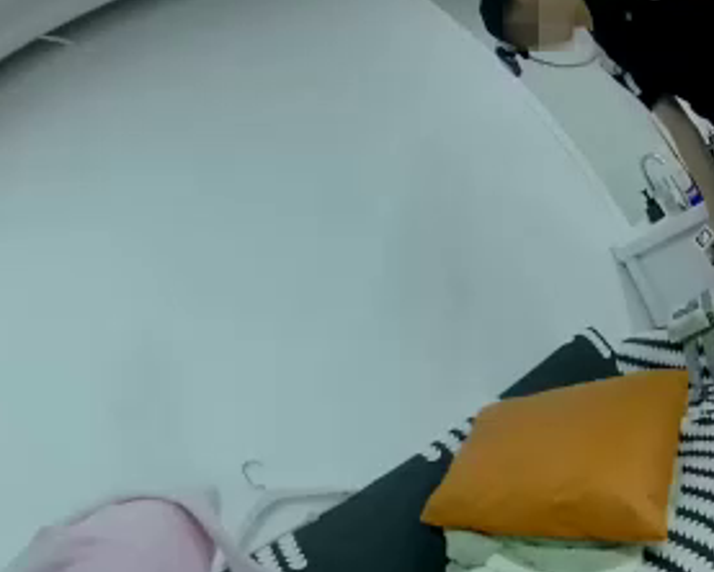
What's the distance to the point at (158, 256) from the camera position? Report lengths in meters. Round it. 1.20 m
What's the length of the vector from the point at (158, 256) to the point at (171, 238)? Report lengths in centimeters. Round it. 8 cm
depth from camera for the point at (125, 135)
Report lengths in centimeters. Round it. 131 cm
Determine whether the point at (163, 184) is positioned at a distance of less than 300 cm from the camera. yes
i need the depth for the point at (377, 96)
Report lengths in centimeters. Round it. 167 cm
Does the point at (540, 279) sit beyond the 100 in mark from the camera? no
